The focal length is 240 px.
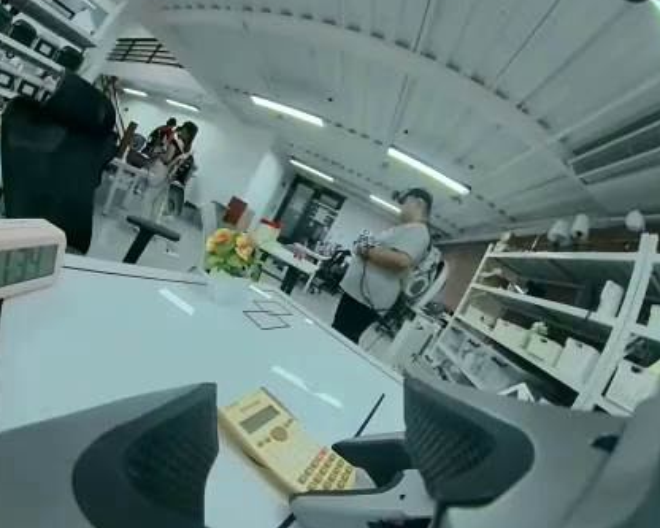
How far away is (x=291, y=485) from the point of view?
0.156 m

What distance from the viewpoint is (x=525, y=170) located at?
2448mm

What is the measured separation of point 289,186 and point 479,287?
3.916 metres

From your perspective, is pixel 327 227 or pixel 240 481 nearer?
pixel 240 481

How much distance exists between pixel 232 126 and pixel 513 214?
563.2cm

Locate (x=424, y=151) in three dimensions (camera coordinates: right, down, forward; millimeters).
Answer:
(1447, -1720, 3371)

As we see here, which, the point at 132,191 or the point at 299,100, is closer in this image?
the point at 132,191

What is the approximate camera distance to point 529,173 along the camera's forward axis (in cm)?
246.7

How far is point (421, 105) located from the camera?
2468mm

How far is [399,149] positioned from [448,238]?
124.54 inches

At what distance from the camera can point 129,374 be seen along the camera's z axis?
0.592 feet

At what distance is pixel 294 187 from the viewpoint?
4.821 metres

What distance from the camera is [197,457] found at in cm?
5.9

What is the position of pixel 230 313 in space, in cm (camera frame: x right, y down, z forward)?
(-19.6, 9.7, 44.3)

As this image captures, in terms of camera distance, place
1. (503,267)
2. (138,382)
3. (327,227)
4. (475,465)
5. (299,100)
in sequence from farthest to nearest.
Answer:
(327,227)
(299,100)
(503,267)
(138,382)
(475,465)

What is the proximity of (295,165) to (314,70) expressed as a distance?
2.337 m

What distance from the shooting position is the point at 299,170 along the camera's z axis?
483.6 centimetres

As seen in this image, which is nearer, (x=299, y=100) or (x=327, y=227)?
(x=299, y=100)

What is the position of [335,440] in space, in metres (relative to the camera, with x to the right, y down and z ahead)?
(0.010, 0.222, 0.259)

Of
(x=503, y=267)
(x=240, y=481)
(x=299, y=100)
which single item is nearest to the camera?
(x=240, y=481)

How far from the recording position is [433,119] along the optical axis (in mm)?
2592

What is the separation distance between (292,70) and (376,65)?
49.32 inches

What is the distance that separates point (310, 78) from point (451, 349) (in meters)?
3.836
